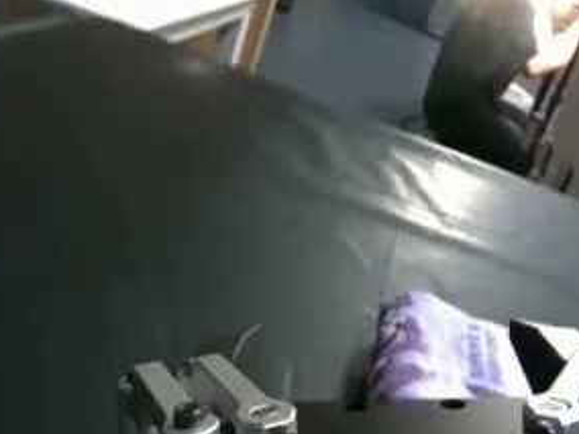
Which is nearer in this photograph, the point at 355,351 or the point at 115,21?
the point at 355,351

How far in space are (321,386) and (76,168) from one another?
0.201 meters

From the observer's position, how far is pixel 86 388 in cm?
26.5

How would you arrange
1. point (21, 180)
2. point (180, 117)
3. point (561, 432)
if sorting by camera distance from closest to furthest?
point (561, 432) → point (21, 180) → point (180, 117)

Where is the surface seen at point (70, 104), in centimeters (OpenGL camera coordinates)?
(-14.9, 7.8, -47.7)

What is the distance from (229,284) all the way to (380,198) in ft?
0.600

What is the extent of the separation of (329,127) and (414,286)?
24.2 centimetres

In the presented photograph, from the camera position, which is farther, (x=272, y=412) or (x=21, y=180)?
(x=21, y=180)

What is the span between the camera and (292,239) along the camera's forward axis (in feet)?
1.335

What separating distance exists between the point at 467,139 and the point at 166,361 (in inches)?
104.32

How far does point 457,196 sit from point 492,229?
0.046 meters

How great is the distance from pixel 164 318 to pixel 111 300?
25 millimetres

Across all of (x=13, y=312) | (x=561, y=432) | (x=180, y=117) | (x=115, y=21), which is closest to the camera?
(x=561, y=432)

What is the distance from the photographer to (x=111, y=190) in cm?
39.5

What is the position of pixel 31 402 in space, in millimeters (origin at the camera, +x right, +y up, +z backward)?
(-90, -65, -252)

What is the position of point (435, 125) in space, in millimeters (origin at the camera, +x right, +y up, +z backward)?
(656, 411, -2938)

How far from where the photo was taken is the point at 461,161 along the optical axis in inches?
24.61

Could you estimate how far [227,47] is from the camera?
122.7cm

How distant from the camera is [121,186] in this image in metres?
0.403

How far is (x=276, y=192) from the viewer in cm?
45.6

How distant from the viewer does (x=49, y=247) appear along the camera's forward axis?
13.12 inches

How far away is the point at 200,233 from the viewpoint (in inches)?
15.12

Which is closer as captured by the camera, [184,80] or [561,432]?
[561,432]
